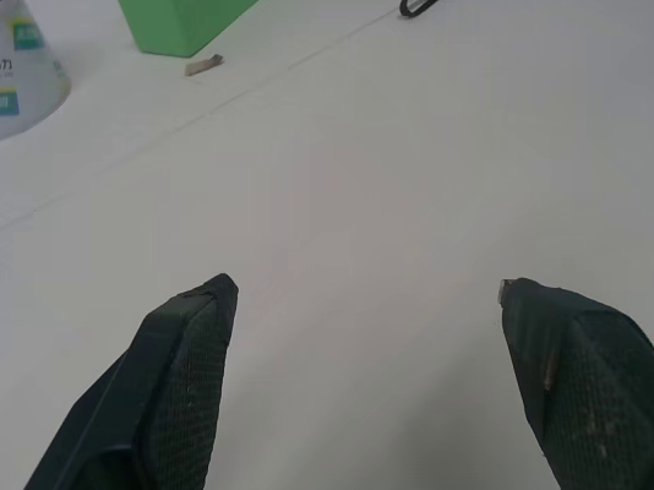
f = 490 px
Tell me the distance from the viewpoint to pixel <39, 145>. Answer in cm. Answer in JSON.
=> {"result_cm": 29.6}
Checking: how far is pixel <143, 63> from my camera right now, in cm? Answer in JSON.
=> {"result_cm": 35.3}
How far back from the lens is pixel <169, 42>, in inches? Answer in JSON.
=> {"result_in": 13.4}
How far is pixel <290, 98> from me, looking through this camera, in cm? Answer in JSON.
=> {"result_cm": 29.7}
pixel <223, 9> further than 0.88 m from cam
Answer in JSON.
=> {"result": false}
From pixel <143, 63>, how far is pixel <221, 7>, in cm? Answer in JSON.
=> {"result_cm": 7.0}
